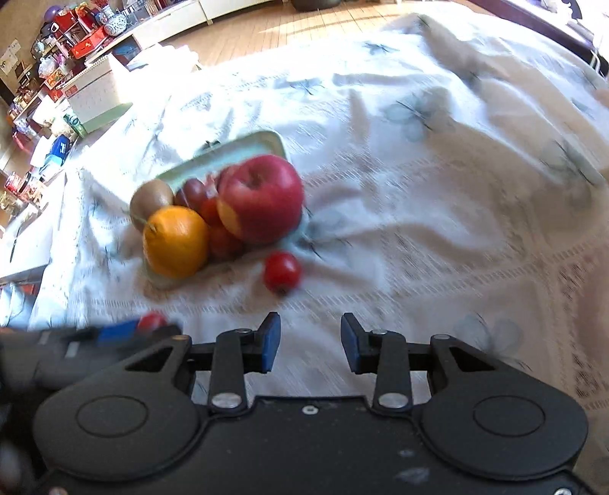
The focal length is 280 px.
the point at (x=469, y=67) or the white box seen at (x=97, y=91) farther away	The white box seen at (x=97, y=91).
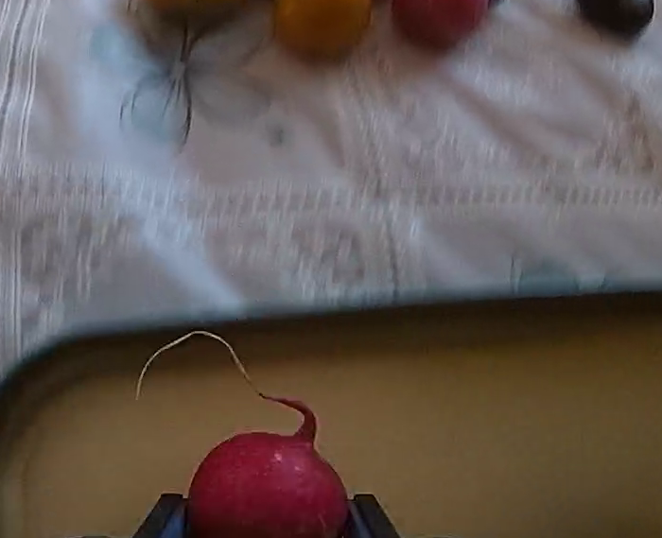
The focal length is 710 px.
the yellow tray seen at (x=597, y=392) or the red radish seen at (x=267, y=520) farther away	The yellow tray.
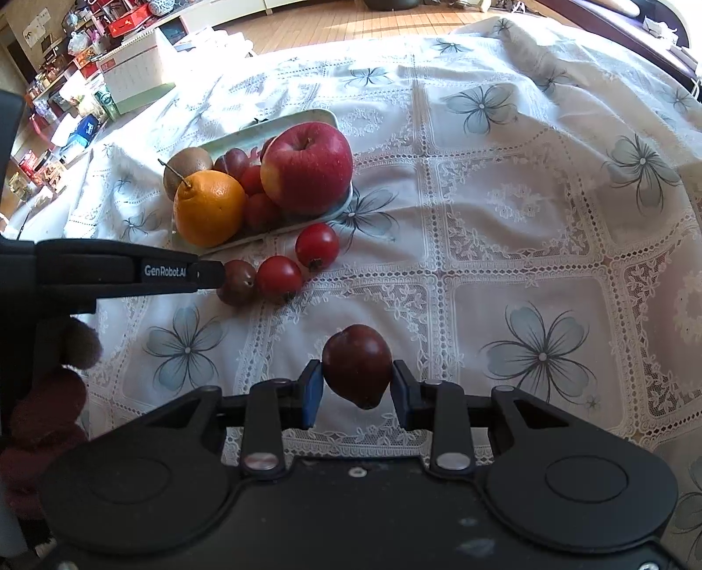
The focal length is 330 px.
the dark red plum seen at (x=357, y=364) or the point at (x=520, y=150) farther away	The point at (x=520, y=150).
